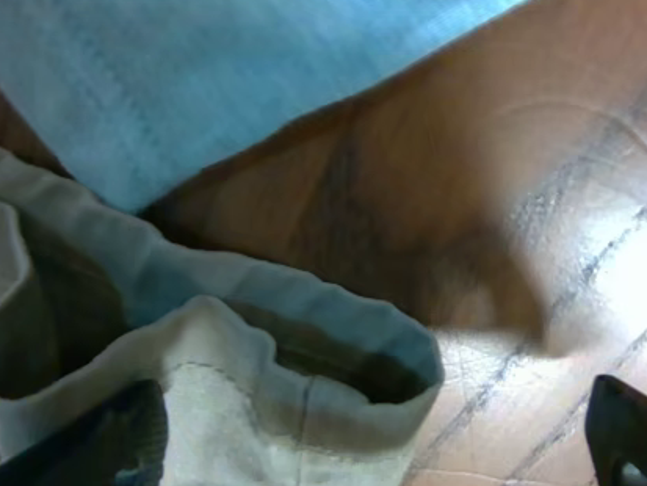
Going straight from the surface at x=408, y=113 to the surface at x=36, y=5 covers 65 millimetres.
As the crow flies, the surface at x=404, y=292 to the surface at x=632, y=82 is 57 millimetres.
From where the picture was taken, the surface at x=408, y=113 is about 90 millimetres away.
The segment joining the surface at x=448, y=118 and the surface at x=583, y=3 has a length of 29 millimetres.
